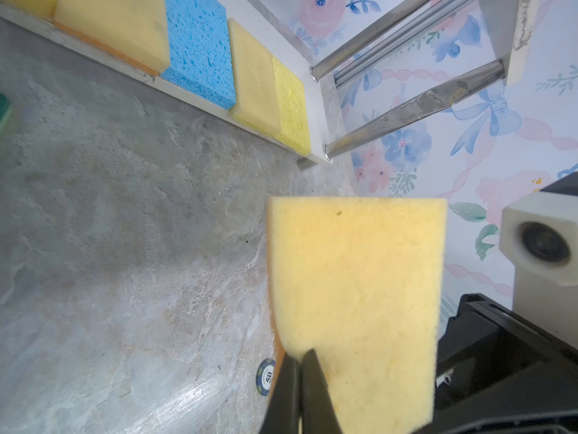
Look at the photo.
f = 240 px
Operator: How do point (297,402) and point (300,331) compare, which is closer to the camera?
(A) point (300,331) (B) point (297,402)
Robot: B
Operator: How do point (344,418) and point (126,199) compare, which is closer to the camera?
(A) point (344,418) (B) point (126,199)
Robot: A
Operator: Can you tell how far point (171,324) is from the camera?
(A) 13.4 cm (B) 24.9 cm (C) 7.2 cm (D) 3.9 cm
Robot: B
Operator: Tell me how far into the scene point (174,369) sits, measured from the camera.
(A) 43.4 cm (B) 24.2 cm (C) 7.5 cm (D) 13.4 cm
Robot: B
